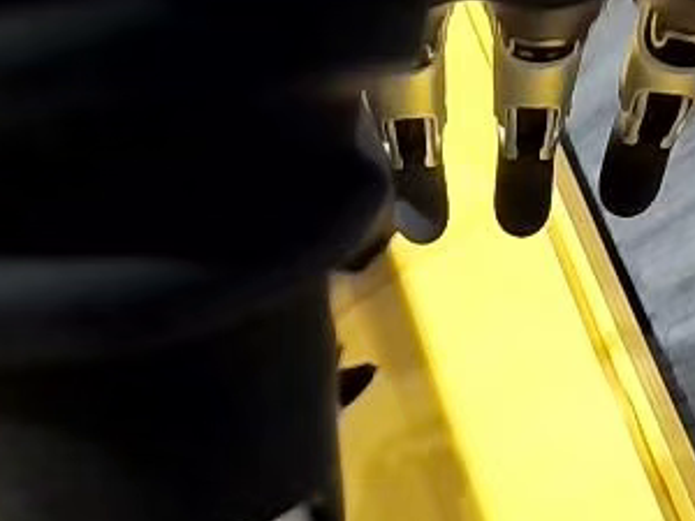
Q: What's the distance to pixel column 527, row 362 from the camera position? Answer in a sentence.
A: The estimated depth of pixel column 527, row 362 from the camera is 0.438m.
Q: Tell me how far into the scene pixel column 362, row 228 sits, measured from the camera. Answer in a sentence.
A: In camera coordinates, pixel column 362, row 228 has a depth of 0.062m.
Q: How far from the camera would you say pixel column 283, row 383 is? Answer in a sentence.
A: The estimated depth of pixel column 283, row 383 from the camera is 0.063m.
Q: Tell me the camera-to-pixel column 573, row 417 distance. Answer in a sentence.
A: The camera is separated from pixel column 573, row 417 by 0.412m.
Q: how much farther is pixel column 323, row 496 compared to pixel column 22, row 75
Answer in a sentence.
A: With pixel column 22, row 75 set to zero depth, pixel column 323, row 496 sits at 0.023m.
